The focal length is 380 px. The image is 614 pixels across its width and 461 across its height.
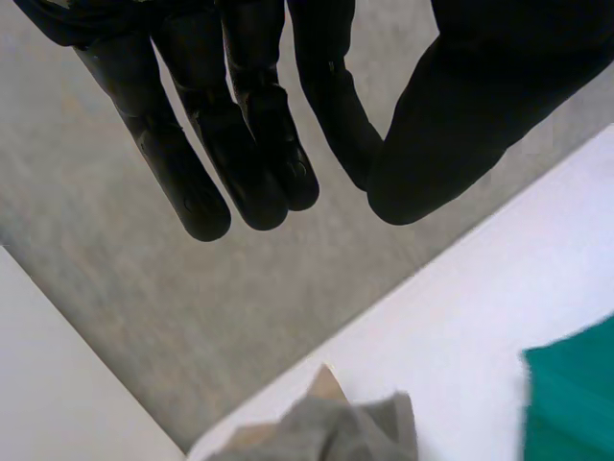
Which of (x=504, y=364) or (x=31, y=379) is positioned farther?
(x=31, y=379)

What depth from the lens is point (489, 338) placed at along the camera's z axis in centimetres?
44.7

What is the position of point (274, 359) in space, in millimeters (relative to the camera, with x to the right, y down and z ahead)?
(-62, 237, 710)

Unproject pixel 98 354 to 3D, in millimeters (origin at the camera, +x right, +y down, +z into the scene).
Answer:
(-366, 211, 653)

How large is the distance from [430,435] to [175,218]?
0.506 m

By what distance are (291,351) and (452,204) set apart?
1.392ft

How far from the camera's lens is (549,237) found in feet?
1.816

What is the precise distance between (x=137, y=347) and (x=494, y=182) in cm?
74.8

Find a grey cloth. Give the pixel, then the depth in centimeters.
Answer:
(326, 432), 38.3 centimeters

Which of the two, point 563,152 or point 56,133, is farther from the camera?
point 563,152

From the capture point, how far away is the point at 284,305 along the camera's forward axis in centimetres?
70.3

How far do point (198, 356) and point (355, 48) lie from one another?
63.1 centimetres

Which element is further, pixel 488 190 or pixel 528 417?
pixel 488 190

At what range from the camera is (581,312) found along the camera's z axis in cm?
39.6

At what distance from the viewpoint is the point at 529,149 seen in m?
0.761

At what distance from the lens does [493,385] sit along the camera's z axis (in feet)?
1.262

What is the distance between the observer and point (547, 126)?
0.765 meters

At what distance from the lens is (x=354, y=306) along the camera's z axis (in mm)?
727
